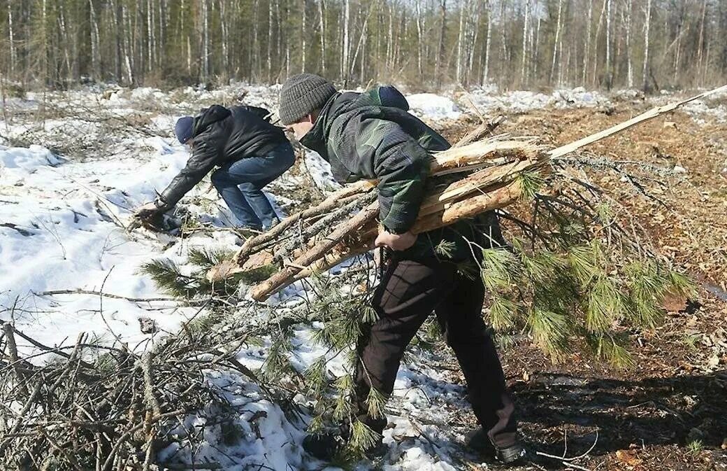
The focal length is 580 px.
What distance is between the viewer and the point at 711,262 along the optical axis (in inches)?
201

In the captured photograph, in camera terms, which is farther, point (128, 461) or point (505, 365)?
point (505, 365)

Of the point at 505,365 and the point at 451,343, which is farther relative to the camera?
the point at 505,365

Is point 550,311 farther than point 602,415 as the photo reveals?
No

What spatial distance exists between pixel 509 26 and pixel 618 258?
35.2 meters

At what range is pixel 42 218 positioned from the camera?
4086mm

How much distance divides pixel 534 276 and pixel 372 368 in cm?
76

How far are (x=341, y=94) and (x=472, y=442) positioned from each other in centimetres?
171

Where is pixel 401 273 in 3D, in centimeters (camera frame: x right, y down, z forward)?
(15, 16, 235)

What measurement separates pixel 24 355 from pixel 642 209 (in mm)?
6098

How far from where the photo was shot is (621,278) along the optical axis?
2424mm

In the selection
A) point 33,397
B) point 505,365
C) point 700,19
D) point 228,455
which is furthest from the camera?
point 700,19

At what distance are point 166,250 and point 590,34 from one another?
3503 centimetres

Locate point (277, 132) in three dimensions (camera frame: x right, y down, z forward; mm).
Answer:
(-737, -884, 5008)

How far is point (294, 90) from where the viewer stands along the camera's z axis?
2.41 m

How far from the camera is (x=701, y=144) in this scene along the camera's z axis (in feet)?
32.9

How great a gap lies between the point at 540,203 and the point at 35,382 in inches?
78.3

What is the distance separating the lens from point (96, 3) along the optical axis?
28828mm

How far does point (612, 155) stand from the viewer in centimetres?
874

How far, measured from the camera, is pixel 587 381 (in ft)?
11.2

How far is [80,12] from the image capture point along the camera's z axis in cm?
2800

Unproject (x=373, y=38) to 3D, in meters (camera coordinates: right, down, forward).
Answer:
(0.59, -11.40, 33.66)

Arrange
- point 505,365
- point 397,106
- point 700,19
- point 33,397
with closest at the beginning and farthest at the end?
point 33,397 < point 397,106 < point 505,365 < point 700,19
